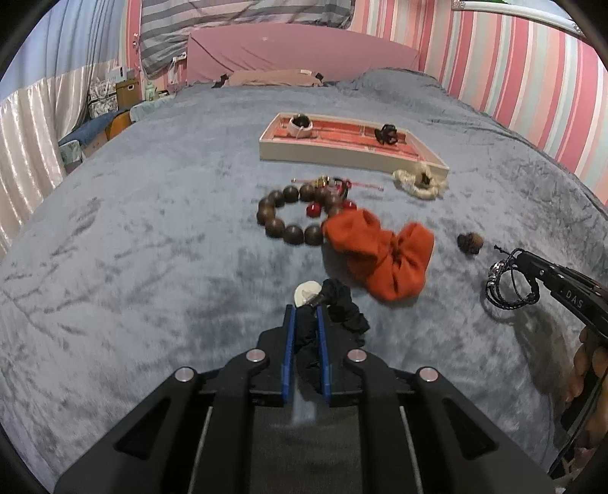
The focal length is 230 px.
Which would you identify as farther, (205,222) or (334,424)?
(205,222)

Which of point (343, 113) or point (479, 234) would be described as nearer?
point (479, 234)

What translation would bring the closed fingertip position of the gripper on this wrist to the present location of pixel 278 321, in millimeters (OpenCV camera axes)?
(-19, 18, 35)

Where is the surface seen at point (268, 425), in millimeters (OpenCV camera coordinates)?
(-22, 105, 110)

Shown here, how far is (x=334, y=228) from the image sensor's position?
17.3 cm

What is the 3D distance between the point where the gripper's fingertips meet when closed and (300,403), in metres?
0.062

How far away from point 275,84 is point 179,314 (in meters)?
1.593

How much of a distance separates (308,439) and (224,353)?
80 mm

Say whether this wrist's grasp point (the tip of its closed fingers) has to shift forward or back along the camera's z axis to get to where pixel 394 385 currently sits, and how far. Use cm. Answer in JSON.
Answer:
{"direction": "back", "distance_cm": 7.2}

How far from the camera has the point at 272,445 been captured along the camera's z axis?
100mm

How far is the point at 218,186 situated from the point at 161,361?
9.00 inches

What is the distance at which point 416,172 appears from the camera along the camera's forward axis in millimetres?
331

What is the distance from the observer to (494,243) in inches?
10.24

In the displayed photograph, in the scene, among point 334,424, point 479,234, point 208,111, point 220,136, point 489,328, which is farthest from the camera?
point 208,111

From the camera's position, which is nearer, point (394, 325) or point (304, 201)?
point (394, 325)

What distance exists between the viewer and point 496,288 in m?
0.178

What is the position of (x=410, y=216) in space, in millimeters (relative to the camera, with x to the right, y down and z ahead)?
(131, -41, 270)

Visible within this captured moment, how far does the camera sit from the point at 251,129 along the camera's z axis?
484mm

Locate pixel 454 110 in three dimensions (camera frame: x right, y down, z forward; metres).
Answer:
(0.655, -0.610, 0.736)

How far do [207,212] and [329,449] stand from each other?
9.87 inches

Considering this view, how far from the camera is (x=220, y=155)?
0.364 meters

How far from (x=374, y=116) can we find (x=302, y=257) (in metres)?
0.771

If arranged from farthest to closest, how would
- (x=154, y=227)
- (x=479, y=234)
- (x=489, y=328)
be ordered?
(x=479, y=234), (x=154, y=227), (x=489, y=328)

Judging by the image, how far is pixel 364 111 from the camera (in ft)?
2.579

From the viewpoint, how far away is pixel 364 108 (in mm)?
821

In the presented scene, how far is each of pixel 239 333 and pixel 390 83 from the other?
1.719 meters

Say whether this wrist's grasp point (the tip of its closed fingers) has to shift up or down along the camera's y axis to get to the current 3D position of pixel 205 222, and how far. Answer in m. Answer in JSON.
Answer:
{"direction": "up", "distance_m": 0.063}
